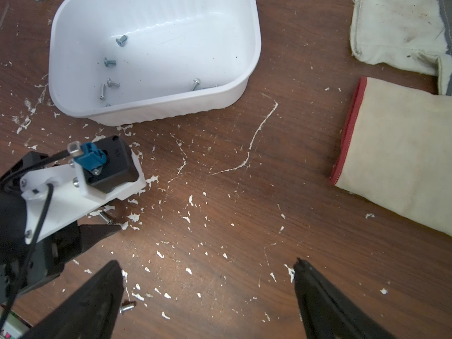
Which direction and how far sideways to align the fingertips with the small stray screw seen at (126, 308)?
97 millimetres left

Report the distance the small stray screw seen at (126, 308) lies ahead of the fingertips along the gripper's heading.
70 millimetres

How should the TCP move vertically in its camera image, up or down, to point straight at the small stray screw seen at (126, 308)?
down

